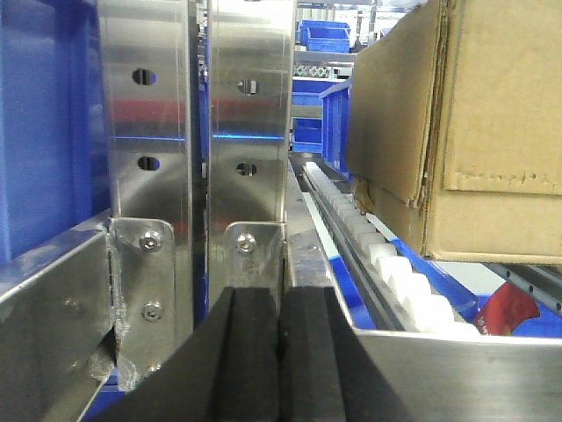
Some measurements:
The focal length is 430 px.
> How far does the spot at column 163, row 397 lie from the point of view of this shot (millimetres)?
69 mm
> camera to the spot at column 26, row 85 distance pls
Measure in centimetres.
25.1 cm
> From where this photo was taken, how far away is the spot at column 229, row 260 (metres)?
0.287 m
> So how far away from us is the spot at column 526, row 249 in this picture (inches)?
12.7 in
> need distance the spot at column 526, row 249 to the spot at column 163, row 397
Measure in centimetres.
32.6 cm
